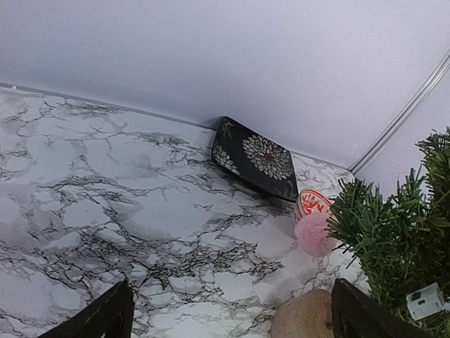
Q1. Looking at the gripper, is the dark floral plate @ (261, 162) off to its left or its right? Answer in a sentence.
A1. In this image, the dark floral plate @ (261, 162) sits on the gripper's right.

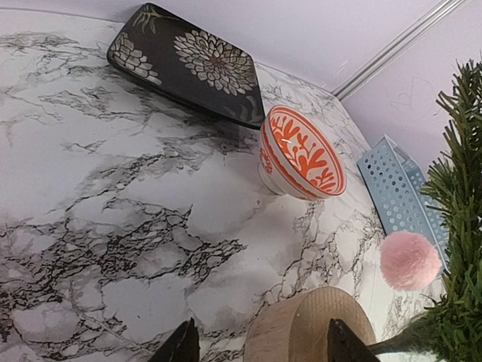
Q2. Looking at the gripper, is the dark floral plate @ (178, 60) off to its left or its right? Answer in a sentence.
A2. In this image, the dark floral plate @ (178, 60) sits on the gripper's left.

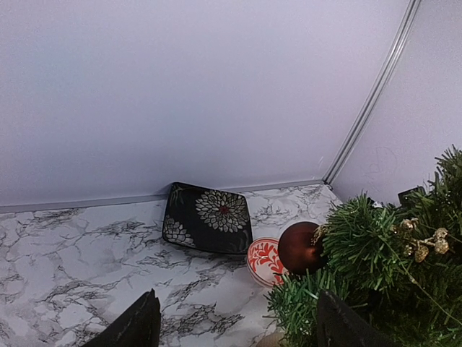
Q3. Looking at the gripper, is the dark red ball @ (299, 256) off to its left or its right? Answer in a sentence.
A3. In this image, the dark red ball @ (299, 256) sits on the gripper's right.

